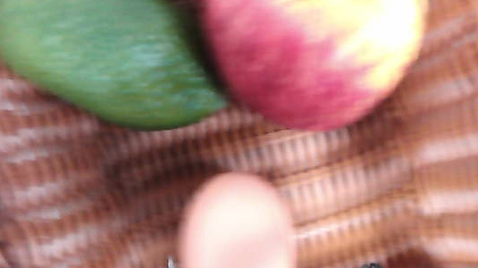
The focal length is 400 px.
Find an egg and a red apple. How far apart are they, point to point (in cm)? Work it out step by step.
Egg: pixel (236, 236), depth ≈ 14.6 cm
Red apple: pixel (314, 42), depth ≈ 11.1 cm
Offset across the image ≈ 6.3 cm
Depth offset = 14.6 − 11.1 = 3.5 cm
Straight-line distance = √(offset across the image² + depth offset²) = √(6.3² + 3.5²) = 7.2 cm
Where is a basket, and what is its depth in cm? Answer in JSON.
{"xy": [431, 189], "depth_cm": 17.6}
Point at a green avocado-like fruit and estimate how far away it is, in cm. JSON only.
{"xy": [85, 32], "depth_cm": 12.7}
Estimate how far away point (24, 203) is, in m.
0.145
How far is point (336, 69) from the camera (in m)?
0.115
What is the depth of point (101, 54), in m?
0.130
